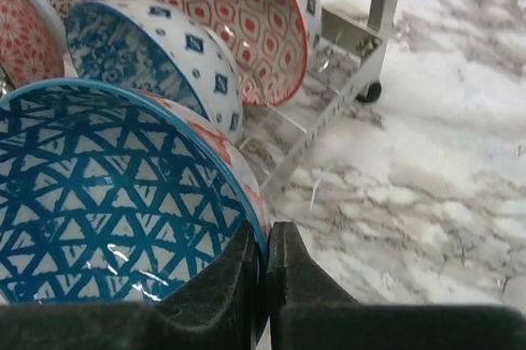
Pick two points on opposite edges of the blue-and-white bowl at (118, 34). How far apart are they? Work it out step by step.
Physical span ≈ 9.9 cm
Edges: (67, 16), (240, 90)
Span in pixels = √((240 − 67)² + (90 − 16)²) = 188 px
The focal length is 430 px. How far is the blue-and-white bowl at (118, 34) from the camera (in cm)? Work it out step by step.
Distance = focal length × physical span ÷ span in pixels = 430 × 9.9 ÷ 188 = 22.6 cm
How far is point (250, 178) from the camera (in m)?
0.137
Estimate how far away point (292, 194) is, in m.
0.308
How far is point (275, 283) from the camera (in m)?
0.090
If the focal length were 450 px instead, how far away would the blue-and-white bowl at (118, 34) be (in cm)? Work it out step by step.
Distance = focal length × physical span ÷ span in pixels = 450 × 9.9 ÷ 188 = 23.7 cm
